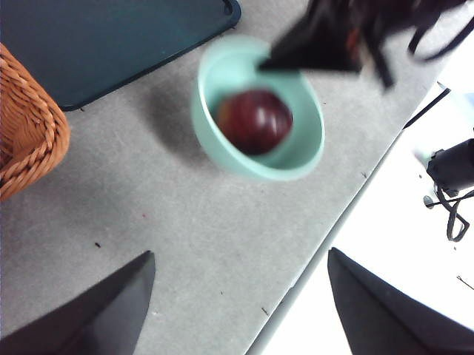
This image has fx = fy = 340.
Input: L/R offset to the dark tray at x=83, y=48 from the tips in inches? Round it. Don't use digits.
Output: left: six inches
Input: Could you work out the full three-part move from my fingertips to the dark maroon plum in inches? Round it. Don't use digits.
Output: right: zero inches, up: one inch and forward: seven inches
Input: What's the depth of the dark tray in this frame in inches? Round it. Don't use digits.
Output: thirteen inches
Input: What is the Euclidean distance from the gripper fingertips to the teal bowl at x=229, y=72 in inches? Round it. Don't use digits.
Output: nine inches
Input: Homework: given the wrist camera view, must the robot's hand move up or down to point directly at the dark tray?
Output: up
